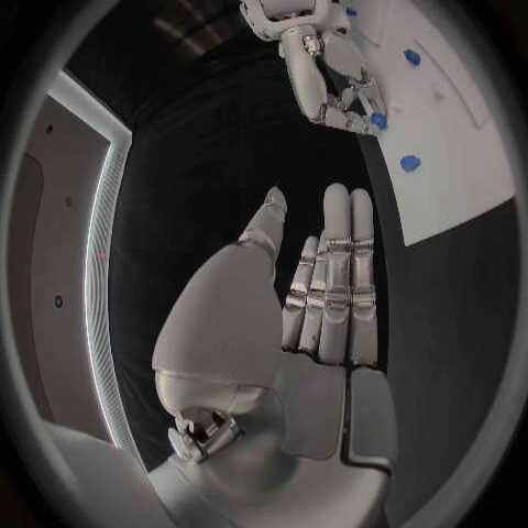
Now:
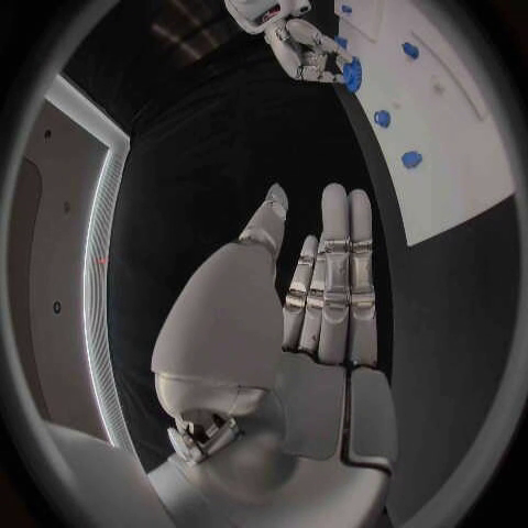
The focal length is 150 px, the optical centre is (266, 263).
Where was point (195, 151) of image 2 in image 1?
[197, 148]
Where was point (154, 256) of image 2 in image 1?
[155, 252]
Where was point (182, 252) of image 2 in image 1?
[183, 248]
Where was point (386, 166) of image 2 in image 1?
[386, 169]
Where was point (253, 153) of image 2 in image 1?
[255, 151]
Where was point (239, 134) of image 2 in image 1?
[241, 132]
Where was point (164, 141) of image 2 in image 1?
[166, 137]
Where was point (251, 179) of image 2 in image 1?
[252, 177]
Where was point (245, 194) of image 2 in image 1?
[247, 192]
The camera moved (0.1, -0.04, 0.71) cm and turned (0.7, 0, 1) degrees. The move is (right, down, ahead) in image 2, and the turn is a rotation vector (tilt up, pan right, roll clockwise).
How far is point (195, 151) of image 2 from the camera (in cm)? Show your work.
Same point in image 1: (197, 148)
Lens distortion: too large to triangulate
Depth ≈ 83.4 cm
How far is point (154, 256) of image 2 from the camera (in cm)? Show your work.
Same point in image 1: (155, 252)
Lens distortion: too large to triangulate
Depth ≈ 77.9 cm
